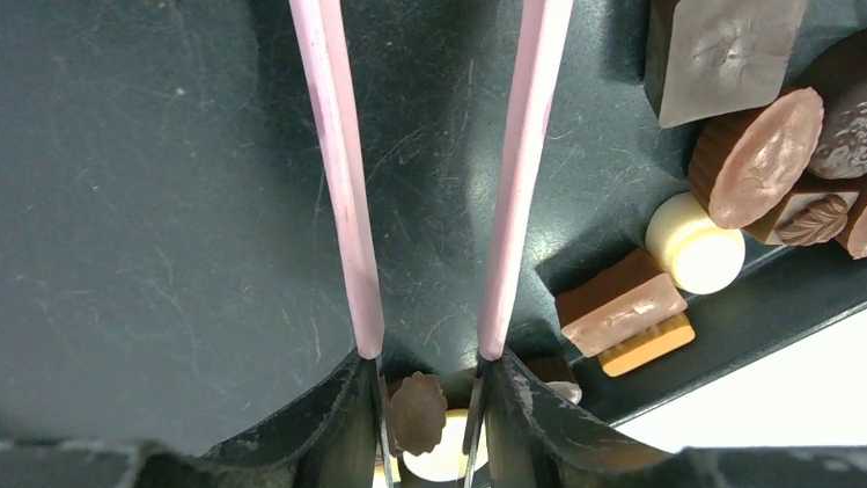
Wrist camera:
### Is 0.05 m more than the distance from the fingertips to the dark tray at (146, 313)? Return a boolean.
false

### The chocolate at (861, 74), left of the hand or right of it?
right

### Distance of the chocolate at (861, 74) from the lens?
roughly 0.116 m

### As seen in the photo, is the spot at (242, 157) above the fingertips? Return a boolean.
true

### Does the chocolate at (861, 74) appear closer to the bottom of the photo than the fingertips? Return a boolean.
false

